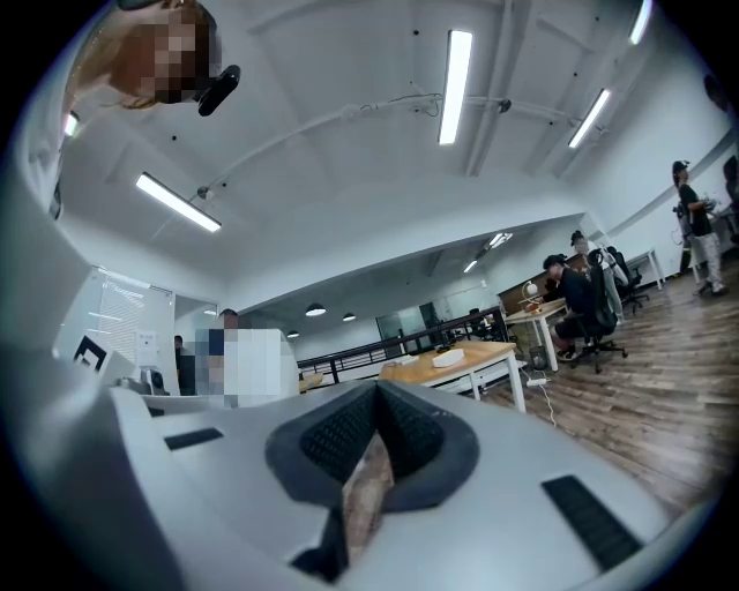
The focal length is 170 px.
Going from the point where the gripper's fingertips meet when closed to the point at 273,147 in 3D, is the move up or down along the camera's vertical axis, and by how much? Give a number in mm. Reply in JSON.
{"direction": "up", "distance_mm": 2210}

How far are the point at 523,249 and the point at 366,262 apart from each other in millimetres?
5872

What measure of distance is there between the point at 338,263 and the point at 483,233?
2.38 m

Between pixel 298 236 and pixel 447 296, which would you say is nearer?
pixel 298 236

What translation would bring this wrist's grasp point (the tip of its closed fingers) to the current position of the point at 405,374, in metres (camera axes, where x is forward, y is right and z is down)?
(1.090, 0.247, 0.528)

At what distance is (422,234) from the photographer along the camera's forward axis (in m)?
2.62

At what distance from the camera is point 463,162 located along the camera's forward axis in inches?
101.60

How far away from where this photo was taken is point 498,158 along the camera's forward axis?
2423mm

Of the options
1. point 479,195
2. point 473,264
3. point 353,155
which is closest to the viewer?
point 353,155

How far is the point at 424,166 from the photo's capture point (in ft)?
8.79

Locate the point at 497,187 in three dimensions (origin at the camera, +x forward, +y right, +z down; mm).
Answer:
(2649, 2410, -2090)

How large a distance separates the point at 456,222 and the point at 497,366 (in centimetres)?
238.2

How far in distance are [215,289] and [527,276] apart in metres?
8.80

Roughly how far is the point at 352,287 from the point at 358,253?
3662mm

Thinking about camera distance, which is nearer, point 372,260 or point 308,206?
point 372,260

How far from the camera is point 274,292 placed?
2772 mm

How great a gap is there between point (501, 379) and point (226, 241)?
5635mm

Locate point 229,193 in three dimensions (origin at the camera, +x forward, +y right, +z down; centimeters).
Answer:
(225.1, -248.2, -175.9)

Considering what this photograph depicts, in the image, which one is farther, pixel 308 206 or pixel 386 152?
pixel 308 206

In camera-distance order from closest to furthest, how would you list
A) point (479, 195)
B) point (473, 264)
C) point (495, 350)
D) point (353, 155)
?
point (495, 350) < point (353, 155) < point (479, 195) < point (473, 264)

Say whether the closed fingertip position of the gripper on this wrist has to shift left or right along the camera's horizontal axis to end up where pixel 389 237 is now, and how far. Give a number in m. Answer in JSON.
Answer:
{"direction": "right", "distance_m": 0.273}

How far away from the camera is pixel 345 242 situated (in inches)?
108.79

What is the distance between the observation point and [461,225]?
100.96 inches

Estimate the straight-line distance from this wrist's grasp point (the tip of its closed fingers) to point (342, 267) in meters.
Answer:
2.65

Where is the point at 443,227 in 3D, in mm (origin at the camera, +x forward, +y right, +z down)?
(2596, 1144, -1082)

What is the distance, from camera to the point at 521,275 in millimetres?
5160

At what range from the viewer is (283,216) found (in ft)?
9.99
